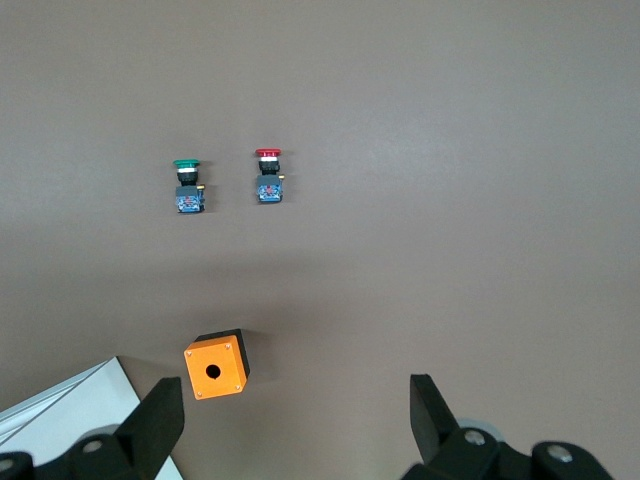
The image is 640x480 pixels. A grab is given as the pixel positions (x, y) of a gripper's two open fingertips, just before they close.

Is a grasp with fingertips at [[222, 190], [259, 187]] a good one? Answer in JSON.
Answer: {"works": false, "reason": "finger_hits_object"}

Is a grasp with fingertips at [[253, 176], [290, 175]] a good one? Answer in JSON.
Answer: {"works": true}

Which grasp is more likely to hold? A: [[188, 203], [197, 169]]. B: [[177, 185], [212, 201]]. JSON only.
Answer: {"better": "B", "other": "too_narrow"}

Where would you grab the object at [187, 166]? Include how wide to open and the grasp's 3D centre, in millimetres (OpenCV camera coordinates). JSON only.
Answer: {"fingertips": [[175, 184], [211, 184]], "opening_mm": 55, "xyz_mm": [-197, -88, 591]}

